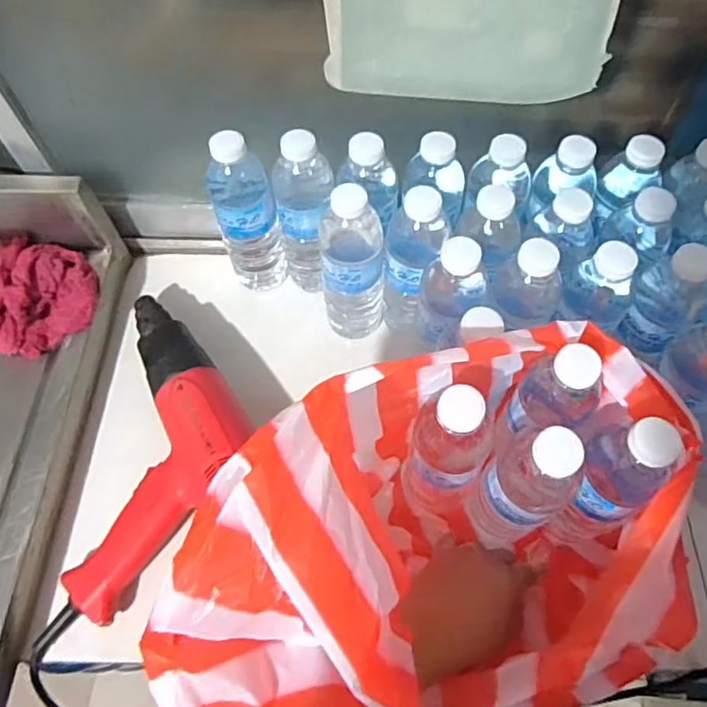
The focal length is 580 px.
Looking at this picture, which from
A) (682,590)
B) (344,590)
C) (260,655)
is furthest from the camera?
(682,590)

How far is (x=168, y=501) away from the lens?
529mm

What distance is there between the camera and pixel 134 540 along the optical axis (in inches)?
20.64

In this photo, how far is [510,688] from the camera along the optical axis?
394 mm

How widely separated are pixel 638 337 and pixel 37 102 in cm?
59.7

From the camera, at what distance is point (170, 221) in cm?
67.8

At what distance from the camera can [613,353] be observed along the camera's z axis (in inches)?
16.84

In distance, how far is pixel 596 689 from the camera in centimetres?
42.4

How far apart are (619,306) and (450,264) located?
0.17 m

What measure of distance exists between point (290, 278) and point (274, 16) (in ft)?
1.01

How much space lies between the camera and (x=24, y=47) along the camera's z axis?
0.52 m

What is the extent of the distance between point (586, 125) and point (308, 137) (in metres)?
0.50

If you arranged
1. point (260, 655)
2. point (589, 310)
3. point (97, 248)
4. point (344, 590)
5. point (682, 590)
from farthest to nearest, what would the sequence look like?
point (97, 248) > point (589, 310) > point (682, 590) > point (260, 655) > point (344, 590)

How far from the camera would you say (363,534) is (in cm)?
33.8

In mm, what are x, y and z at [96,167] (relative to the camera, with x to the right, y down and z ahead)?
(-274, -206, 626)

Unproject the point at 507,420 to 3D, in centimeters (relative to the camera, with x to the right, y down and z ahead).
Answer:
(12.8, 5.1, 47.7)

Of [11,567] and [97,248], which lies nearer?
[11,567]

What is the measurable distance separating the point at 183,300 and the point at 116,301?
0.07m

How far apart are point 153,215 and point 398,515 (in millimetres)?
426

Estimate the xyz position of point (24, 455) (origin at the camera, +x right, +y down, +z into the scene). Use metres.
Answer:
(-0.297, 0.087, 0.561)

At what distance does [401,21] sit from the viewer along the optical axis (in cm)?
43.5

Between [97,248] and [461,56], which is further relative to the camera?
[97,248]

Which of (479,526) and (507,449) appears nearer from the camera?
(507,449)
